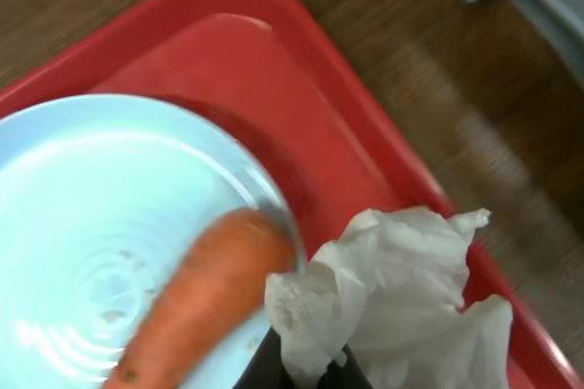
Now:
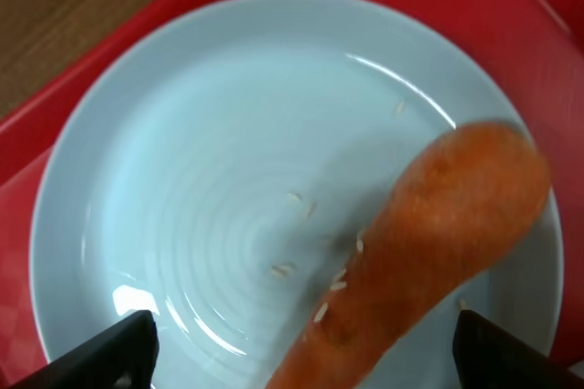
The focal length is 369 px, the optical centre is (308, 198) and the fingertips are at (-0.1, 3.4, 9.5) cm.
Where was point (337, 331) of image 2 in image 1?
[125, 371]
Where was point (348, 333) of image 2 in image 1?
[132, 372]
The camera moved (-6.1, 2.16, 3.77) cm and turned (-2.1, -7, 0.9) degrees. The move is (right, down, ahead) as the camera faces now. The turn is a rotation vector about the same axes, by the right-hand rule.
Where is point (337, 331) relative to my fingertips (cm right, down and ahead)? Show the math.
Same point in image 1: (125, 371)
Lens distortion: small
Without the rotation = (125, 371) rotated by (2.1, 7, -0.9) degrees = (183, 349)
Disparity in x = 183 - 337 = -154 px
Pixels from centre = 183 - 308 = -125 px
Depth = (focal length * move right - pixels from centre * move ahead) / disparity = (369 * (-6.1) - (-125) * 3.77) / (-154) = (-2250.9 - (-471.25)) / (-154) = -1779.65 / (-154) = 11.6 cm
Right of the camera = (x - centre x) * depth / focal length = (337 - 308) * 11.6 / 369 = 0.9 cm
Down from the camera = (y - centre y) * depth / focal length = (331 - 198) * 11.6 / 369 = 4.2 cm
Offset = (right, down, depth) - fingertips = (0.9, 4.2, 11.6) - (-0.1, 3.4, 9.5) = (1.0, 0.8, 2.1) cm
Between the fingers? no
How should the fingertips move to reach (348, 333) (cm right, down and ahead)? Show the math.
Same point in image 1: (132, 372)
Lens distortion: small
Without the rotation = (132, 372) rotated by (2.1, 7, -0.9) degrees = (189, 350)
Disparity in x = 189 - 348 = -159 px
Pixels from centre = 189 - 308 = -119 px
Depth = (focal length * move right - pixels from centre * move ahead) / disparity = (369 * (-6.1) - (-119) * 3.77) / (-159) = (-2250.9 - (-448.63)) / (-159) = -1802.27 / (-159) = 11.3 cm
Right of the camera = (x - centre x) * depth / focal length = (348 - 308) * 11.3 / 369 = 1.2 cm
Down from the camera = (y - centre y) * depth / focal length = (333 - 198) * 11.3 / 369 = 4.1 cm
Offset = (right, down, depth) - fingertips = (1.2, 4.1, 11.3) - (-0.1, 3.4, 9.5) = (1.3, 0.7, 1.8) cm
Between the fingers? maybe
